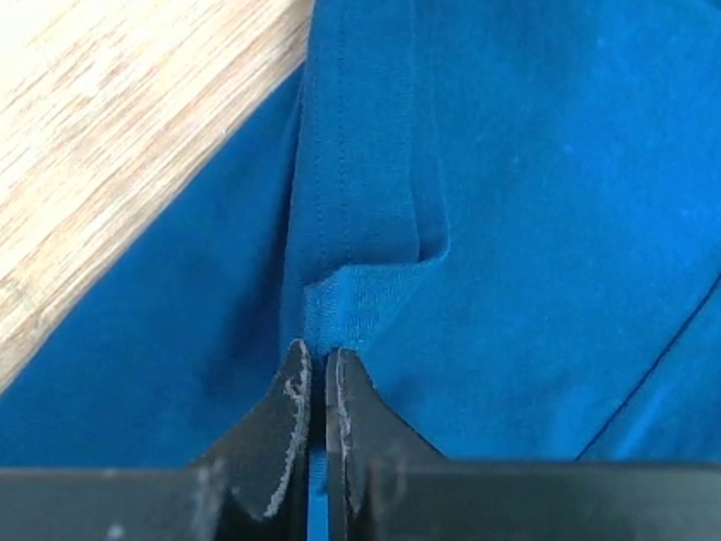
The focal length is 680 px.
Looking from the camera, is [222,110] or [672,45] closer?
[222,110]

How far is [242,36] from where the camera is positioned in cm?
18.6

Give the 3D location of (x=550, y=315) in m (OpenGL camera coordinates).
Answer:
(0.057, -0.014, -0.204)

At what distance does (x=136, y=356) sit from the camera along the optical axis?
171mm

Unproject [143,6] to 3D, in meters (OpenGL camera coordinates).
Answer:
(-0.058, 0.070, -0.177)

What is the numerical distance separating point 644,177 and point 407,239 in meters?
0.086

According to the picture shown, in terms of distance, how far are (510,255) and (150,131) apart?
0.108m

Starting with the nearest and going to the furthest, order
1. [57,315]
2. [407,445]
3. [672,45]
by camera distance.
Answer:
1. [407,445]
2. [57,315]
3. [672,45]

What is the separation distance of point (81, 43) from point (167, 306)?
7.1 cm

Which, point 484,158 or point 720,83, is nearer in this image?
point 484,158

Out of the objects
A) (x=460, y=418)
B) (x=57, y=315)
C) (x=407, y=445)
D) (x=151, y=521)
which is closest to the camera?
(x=151, y=521)

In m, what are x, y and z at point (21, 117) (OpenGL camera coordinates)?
(-0.085, 0.038, -0.167)

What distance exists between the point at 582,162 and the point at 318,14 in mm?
91

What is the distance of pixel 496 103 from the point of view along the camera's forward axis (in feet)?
0.664

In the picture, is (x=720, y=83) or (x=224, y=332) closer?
(x=224, y=332)

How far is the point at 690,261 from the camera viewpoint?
21.9 cm

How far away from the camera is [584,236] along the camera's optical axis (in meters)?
0.209

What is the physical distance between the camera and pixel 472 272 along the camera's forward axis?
19.9 cm

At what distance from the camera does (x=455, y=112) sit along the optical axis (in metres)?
0.200

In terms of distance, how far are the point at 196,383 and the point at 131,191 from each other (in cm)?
5.3

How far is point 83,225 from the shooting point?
0.561 feet

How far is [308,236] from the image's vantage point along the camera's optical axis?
0.558 feet

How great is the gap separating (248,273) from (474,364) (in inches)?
2.78
